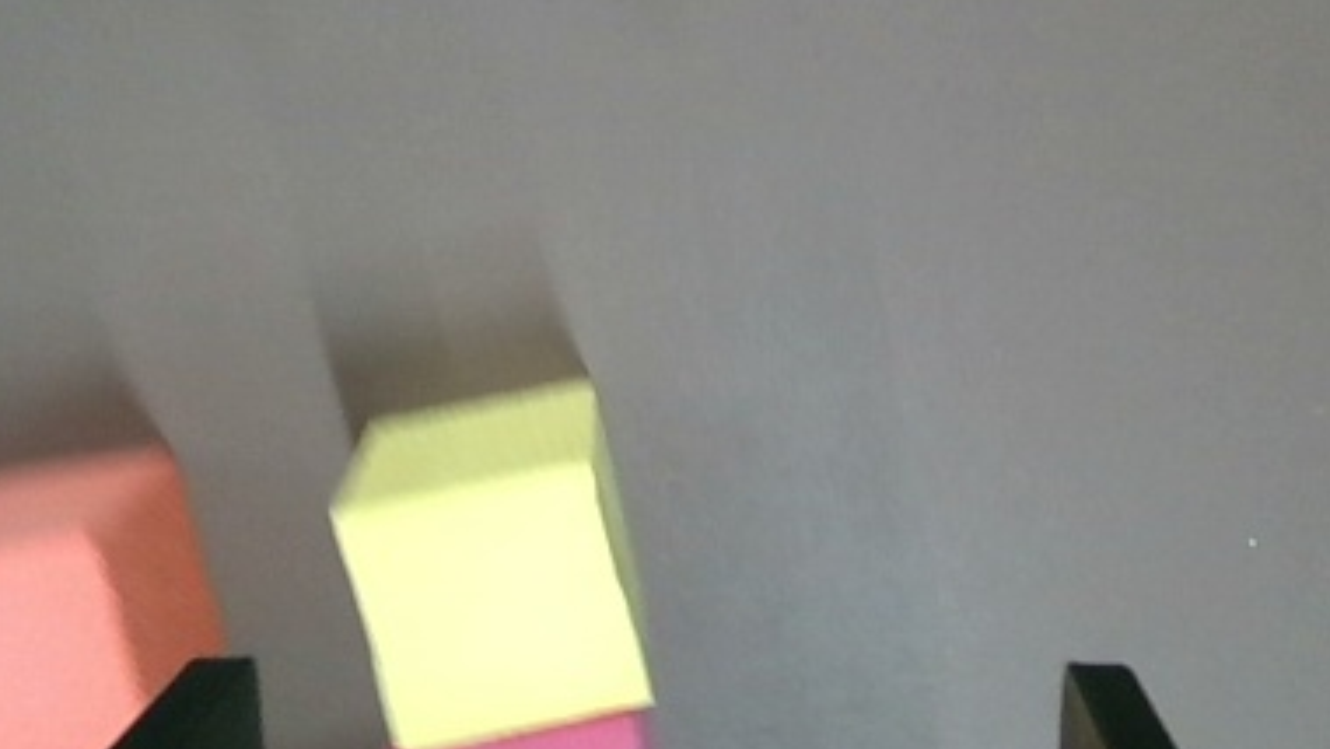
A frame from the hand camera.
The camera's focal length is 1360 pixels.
(1) Wiping the photo from its left edge toward its right edge, which gets reached sooner, the yellow cube at (474, 512) or the orange block at (22, 607)?
Options: the yellow cube | the orange block
Solution: the orange block
(2) If the yellow cube at (474, 512) stays put and the orange block at (22, 607) is nudged sideways toward it, is the orange block at (22, 607) nudged left or right?
Options: right | left
Solution: right
